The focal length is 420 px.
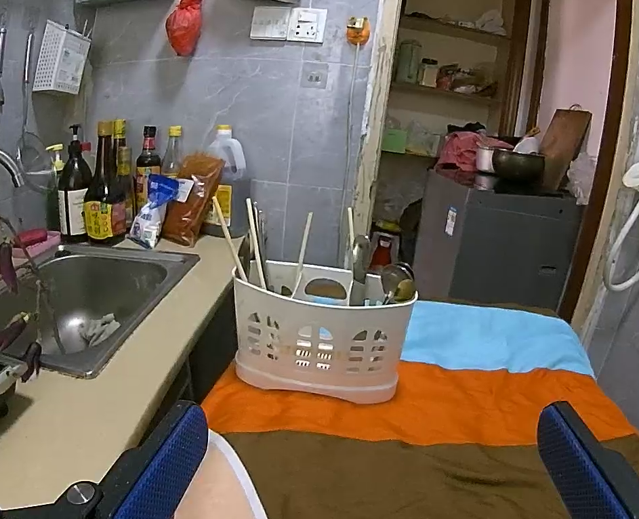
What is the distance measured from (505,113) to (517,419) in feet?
6.615

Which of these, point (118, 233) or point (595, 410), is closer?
point (595, 410)

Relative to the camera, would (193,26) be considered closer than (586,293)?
Yes

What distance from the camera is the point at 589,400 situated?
1.479ft

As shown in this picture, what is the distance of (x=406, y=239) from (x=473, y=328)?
1.462m

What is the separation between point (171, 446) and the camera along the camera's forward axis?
0.089 meters

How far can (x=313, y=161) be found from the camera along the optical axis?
0.974 meters

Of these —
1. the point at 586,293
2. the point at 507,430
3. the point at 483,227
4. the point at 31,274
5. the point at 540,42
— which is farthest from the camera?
the point at 540,42

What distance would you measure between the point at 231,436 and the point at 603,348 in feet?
3.919

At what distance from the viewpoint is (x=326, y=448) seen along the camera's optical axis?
1.185 feet

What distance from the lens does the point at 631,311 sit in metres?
0.972

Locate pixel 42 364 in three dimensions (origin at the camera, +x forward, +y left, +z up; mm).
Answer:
(423, 350, -121)

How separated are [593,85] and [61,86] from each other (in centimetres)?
175.6

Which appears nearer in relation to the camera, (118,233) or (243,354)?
(243,354)

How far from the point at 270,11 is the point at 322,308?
0.788 meters

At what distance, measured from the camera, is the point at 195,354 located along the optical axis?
2.029 feet

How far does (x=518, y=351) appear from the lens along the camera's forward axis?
55.3cm

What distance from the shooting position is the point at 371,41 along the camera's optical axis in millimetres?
875

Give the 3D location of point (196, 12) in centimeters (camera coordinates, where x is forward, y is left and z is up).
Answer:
(81.5, 29.8, 57.2)

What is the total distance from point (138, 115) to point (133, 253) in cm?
38.6

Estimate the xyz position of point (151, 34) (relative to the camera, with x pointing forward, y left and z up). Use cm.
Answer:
(88.3, 43.8, 57.0)

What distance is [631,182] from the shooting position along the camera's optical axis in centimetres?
82.5

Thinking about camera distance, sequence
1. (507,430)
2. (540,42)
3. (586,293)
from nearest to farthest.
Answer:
(507,430) < (586,293) < (540,42)
